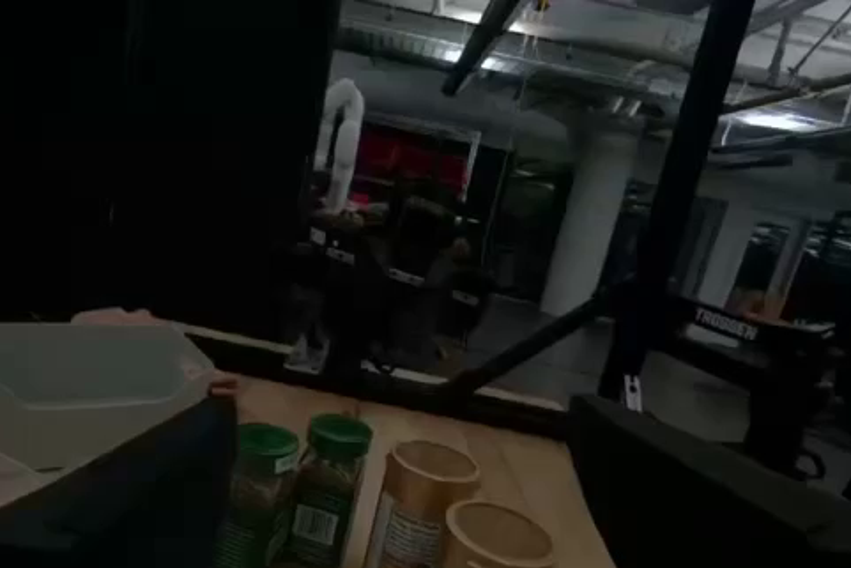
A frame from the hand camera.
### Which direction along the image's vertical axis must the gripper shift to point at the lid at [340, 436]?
Down.

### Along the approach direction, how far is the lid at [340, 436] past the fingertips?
9.3 inches.

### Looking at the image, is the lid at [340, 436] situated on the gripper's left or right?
Left.

